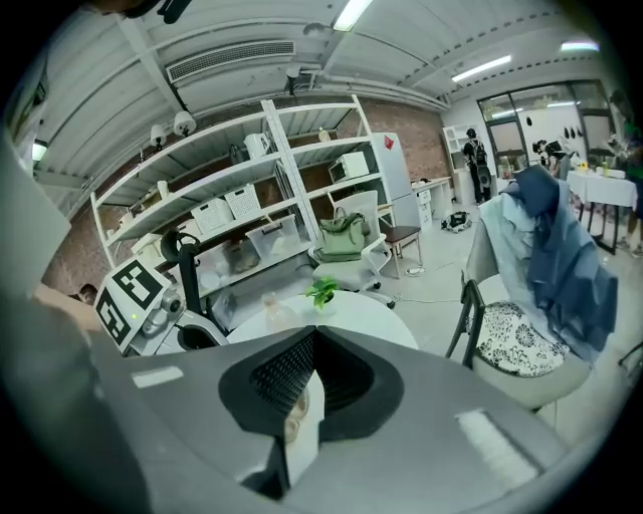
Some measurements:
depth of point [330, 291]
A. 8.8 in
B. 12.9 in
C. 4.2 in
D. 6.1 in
B.
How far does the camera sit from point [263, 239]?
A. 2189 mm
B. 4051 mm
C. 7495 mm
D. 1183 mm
D.
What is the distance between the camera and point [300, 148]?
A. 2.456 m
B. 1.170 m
B.
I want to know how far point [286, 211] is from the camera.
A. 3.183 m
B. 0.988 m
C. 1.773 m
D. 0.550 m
C.
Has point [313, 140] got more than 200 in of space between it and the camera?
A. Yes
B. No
B.
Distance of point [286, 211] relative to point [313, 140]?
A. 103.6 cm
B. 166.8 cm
A.
